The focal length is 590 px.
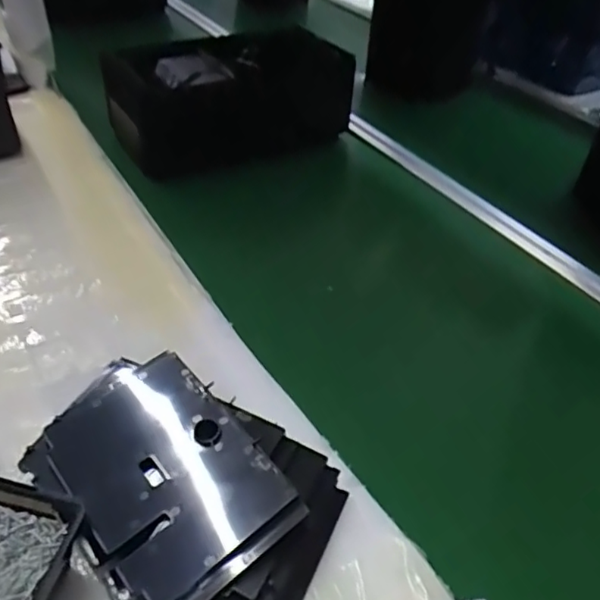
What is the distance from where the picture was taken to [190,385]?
1.608 ft

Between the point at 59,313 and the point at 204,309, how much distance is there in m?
0.161

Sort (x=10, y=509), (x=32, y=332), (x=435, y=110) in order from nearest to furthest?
(x=10, y=509) → (x=32, y=332) → (x=435, y=110)

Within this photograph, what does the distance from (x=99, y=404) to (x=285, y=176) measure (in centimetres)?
65.3

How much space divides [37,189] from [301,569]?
0.630 m

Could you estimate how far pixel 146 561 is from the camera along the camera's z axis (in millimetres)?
402

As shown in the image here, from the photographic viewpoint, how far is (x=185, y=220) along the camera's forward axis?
3.356 ft

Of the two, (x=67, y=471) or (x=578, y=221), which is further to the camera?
(x=578, y=221)

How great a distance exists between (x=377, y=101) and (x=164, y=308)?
817 mm

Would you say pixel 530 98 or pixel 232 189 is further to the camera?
pixel 530 98

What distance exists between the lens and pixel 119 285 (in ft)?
2.278

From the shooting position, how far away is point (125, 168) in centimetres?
90.4

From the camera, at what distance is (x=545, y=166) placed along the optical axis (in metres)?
1.467

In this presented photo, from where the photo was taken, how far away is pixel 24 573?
391 millimetres

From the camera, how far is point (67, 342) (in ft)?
2.005

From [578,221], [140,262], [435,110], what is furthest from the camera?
[435,110]

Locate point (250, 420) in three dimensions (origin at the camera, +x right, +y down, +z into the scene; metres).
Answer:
(-0.041, 0.098, 0.485)

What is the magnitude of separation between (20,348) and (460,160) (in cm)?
112.0

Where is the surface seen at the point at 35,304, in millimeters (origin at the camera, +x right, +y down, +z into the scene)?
(-290, 5, 649)

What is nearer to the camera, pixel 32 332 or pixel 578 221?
pixel 32 332

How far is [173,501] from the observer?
0.429 meters

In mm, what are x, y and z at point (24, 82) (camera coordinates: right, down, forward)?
(-432, -340, 930)

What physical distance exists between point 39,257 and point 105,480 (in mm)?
370
